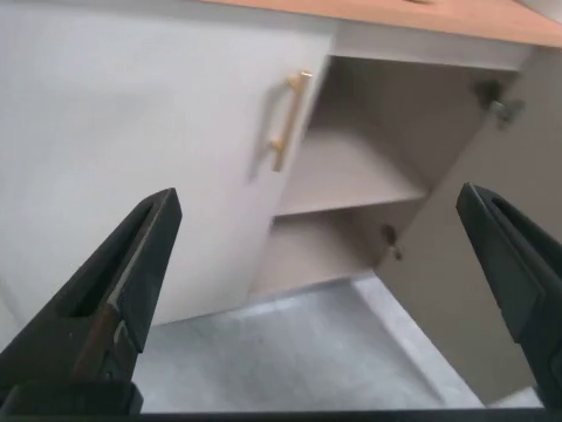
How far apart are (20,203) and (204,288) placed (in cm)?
36.5

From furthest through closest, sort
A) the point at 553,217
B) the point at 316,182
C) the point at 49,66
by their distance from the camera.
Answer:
1. the point at 316,182
2. the point at 553,217
3. the point at 49,66

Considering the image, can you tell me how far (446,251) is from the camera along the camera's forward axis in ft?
2.512

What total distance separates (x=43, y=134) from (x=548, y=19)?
68.7cm

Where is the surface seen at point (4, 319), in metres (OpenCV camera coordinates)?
(-0.422, 0.165, 0.585)

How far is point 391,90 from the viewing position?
0.866 meters

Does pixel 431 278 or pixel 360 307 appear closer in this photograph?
pixel 431 278

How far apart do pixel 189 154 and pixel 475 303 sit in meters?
0.617

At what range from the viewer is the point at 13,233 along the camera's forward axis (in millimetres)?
466

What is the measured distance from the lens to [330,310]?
1013mm

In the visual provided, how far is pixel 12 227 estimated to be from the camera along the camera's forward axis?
1.502 ft

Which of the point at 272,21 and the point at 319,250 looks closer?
the point at 272,21

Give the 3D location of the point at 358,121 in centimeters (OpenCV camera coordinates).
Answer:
(19.0, -21.8, 92.9)

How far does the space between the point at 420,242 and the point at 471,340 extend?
0.731 feet

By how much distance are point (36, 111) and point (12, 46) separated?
64 millimetres

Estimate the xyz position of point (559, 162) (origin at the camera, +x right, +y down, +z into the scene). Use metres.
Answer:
(0.418, -0.073, 0.557)

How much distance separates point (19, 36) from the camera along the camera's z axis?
1.004 ft

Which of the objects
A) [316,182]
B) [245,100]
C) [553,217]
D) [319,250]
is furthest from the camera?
[319,250]

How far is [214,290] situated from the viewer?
2.456ft

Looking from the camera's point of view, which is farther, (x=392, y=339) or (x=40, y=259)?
(x=392, y=339)

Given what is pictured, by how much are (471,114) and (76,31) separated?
612mm

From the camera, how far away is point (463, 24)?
0.439 m

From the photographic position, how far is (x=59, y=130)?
382 millimetres
